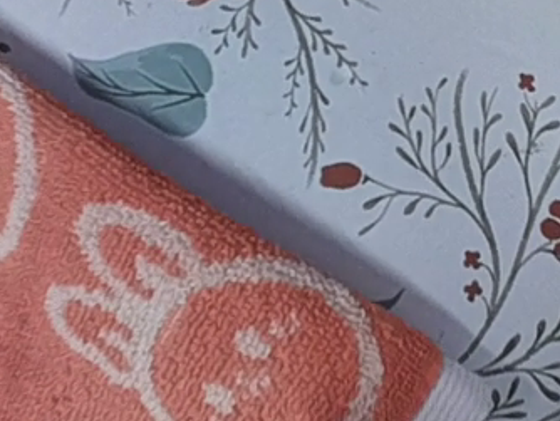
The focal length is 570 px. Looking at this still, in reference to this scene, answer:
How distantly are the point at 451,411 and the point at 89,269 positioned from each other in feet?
0.267

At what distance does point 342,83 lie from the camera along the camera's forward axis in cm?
11.5

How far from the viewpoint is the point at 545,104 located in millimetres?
111

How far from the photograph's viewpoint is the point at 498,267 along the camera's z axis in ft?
0.376

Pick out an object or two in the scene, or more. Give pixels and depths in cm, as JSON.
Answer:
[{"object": "orange towel", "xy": [77, 331], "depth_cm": 11.8}]

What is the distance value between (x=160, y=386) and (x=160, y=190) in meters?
0.041

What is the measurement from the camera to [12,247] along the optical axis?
0.118 meters

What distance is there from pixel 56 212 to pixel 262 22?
59 mm

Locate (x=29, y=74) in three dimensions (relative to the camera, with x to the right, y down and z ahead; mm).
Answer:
(-59, -30, 122)

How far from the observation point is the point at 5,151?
0.379ft

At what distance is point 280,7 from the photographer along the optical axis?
11.5 centimetres

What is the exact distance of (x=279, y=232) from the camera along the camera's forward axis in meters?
0.119

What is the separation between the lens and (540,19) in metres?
0.110

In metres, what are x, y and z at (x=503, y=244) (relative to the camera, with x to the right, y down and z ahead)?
(0.047, 0.007, 0.114)
